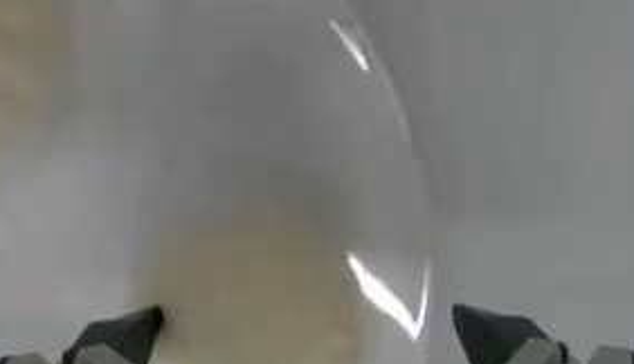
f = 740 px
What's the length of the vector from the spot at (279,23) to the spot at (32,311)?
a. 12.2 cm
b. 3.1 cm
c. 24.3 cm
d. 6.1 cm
a. 12.2 cm
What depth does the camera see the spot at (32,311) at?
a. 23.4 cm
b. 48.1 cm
a. 23.4 cm
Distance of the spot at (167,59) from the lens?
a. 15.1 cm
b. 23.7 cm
b. 23.7 cm
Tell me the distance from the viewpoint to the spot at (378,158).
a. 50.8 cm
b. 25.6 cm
b. 25.6 cm
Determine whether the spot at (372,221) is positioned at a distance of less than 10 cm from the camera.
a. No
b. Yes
a. No
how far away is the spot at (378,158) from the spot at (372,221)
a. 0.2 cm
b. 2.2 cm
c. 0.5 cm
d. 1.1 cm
b. 2.2 cm
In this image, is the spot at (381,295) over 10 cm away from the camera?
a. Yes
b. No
a. Yes
